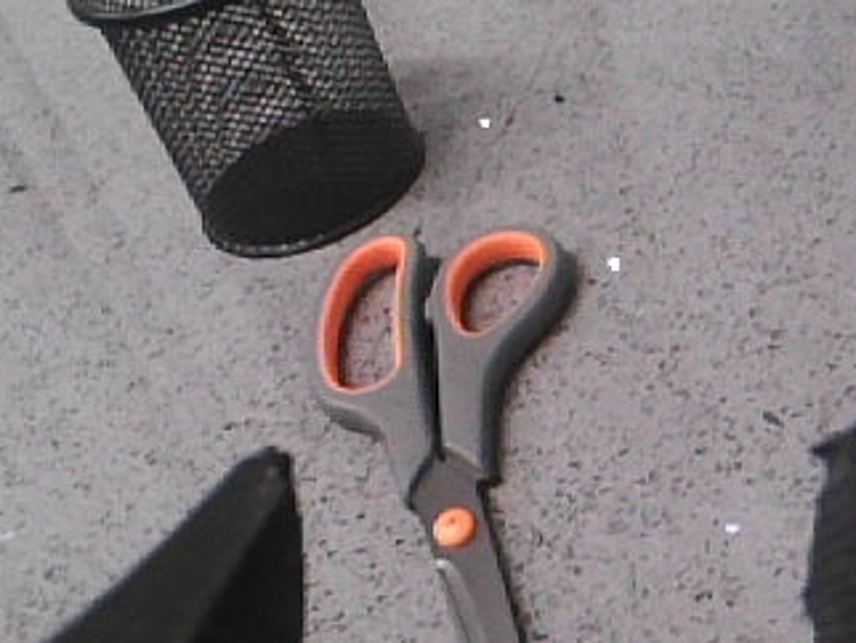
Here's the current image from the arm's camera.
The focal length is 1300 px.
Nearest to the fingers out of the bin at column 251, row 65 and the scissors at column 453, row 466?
The scissors

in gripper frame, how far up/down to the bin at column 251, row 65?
Down: 3.5 cm

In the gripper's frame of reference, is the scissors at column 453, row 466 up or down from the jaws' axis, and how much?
Down: 11.1 cm

